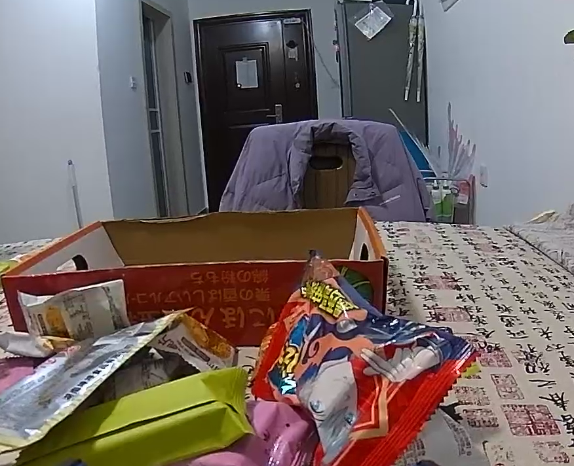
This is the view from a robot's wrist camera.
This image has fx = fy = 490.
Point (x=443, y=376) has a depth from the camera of 18.0cm.
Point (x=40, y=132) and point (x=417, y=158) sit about 229.8cm from each other.
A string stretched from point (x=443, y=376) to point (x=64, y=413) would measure 17.8cm.
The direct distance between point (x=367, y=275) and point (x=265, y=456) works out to 17.5cm.
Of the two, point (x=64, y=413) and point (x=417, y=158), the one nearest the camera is point (x=64, y=413).
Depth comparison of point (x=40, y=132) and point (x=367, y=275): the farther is point (x=40, y=132).
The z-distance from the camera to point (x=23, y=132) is 284.6cm.
